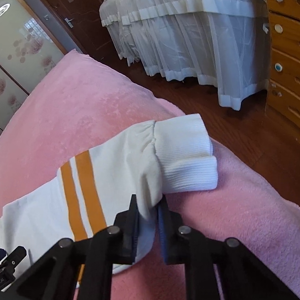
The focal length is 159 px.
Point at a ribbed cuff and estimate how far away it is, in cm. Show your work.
Position in the image: (186, 158)
Endpoints: (158, 159), (213, 150)
Span in pixels = √((213 − 158)² + (159 − 150)²) = 56 px
Physical span ≈ 4.6 cm
Distance from the camera = focal length × physical span / span in pixels = 159 × 4.6 / 56 = 13.1 cm
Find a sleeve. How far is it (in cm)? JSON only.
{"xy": [121, 166], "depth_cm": 14.8}
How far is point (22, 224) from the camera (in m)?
0.197
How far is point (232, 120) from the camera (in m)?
0.692
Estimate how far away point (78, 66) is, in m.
0.468
